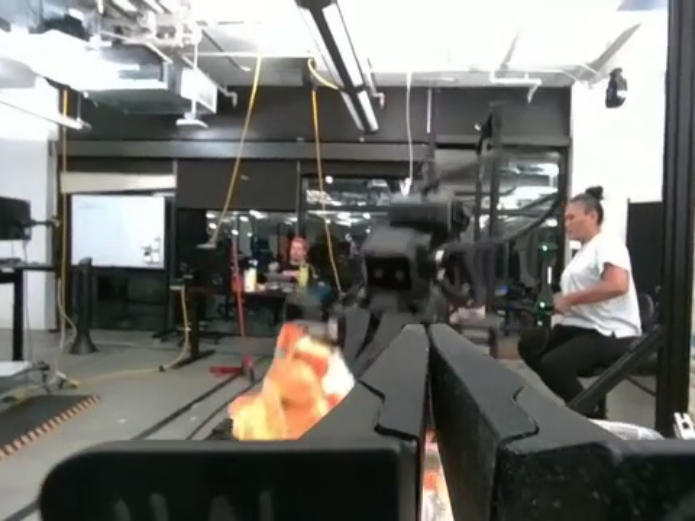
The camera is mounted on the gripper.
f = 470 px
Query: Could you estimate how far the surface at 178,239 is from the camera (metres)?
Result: 4.90
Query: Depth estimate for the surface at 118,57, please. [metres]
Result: 4.16
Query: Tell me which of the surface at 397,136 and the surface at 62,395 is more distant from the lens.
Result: surface at 397,136
